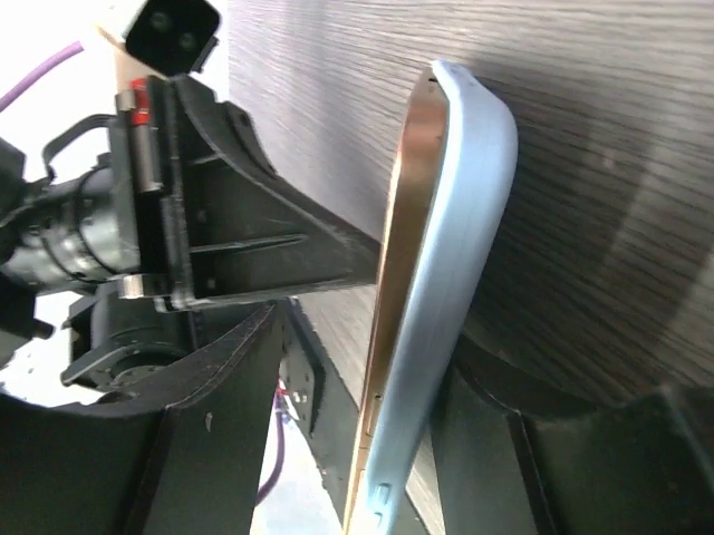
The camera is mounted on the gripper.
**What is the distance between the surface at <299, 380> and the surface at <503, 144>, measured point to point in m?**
Roughly 0.279 m in a straight line.

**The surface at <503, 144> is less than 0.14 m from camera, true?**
yes

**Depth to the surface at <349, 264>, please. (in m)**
Around 0.172 m.

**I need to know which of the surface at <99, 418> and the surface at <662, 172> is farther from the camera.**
My answer is the surface at <662, 172>.

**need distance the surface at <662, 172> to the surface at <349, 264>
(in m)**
It's about 0.108 m.

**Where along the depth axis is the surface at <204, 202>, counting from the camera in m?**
I'd estimate 0.188 m.

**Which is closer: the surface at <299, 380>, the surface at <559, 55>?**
Looks like the surface at <559, 55>.

